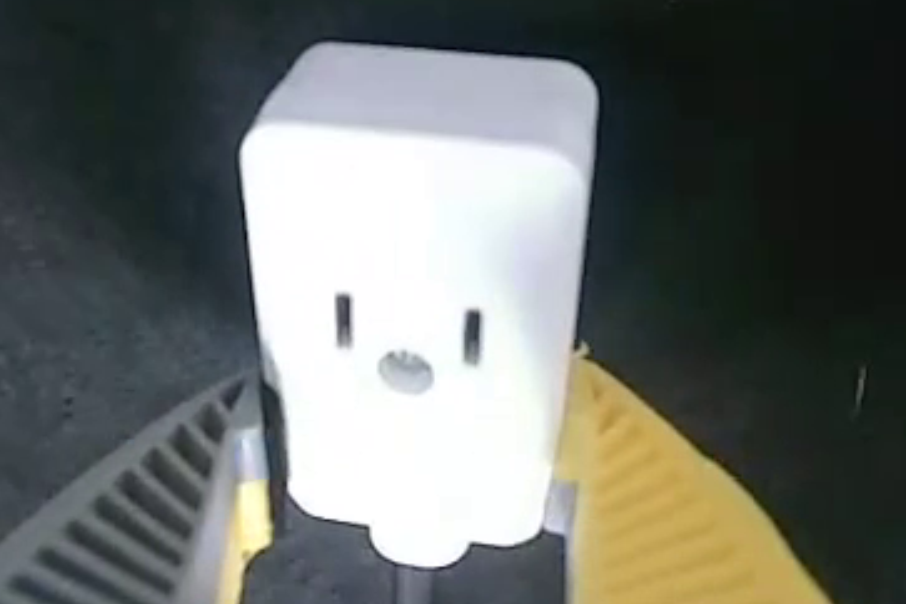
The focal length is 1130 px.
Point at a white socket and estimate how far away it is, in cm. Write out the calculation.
Position in the image: (420, 265)
Endpoints: (253, 296), (574, 322)
Apparent size = √((574 − 253)² + (322 − 296)²) = 322 px
Real size ≈ 3.1 cm
Distance = focal length × real size / apparent size = 1130 × 3.1 / 322 = 10.9 cm
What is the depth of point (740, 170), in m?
0.13
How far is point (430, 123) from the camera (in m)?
0.10
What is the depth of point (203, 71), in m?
0.12
